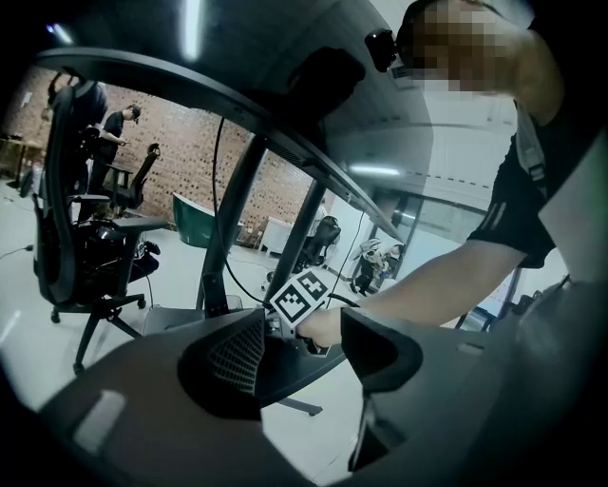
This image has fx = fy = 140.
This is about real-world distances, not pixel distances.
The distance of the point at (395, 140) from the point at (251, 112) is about 39.3 cm.
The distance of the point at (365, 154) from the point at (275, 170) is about 307.3 cm.
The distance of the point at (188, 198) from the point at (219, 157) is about 92.1 cm.
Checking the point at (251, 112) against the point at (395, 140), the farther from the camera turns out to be the point at (395, 140).
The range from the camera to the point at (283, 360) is 25.9 cm.
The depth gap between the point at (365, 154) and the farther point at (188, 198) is 180.2 cm.
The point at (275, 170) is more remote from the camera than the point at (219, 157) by 74.8 cm.
